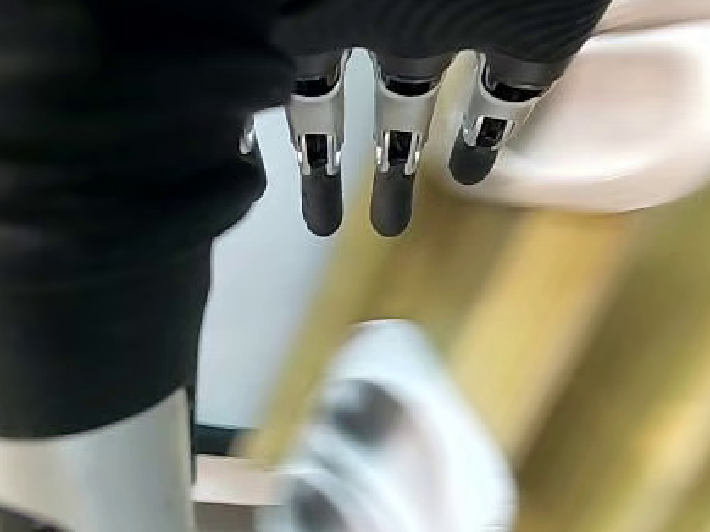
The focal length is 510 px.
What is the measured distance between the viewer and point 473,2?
0.209 feet

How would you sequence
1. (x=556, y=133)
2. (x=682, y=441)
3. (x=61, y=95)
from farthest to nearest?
(x=682, y=441), (x=556, y=133), (x=61, y=95)

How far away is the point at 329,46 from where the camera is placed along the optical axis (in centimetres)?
6.8

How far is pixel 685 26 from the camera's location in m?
0.225

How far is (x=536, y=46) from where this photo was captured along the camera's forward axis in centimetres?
7.6

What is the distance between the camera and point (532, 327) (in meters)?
0.295

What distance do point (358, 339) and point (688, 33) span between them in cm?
27.2

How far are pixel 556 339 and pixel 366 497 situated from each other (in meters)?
0.162

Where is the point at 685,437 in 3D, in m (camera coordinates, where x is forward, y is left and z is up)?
(0.368, -0.236, -0.122)

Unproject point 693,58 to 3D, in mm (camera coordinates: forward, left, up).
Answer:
(216, -145, 89)

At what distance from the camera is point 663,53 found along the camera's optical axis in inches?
8.82

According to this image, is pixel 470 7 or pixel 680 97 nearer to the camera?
pixel 470 7

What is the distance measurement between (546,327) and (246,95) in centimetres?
27.8

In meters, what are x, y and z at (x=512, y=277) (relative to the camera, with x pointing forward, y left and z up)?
(0.315, -0.097, -0.006)

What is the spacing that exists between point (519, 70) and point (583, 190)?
0.174m

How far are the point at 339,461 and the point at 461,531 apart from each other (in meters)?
0.112

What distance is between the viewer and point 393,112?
122 mm

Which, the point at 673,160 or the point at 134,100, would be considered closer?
the point at 134,100

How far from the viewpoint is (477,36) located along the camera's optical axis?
71mm

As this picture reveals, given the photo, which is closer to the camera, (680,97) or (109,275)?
(109,275)

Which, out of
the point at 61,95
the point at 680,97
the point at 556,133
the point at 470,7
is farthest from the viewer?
the point at 556,133

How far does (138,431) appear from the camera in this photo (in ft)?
0.189
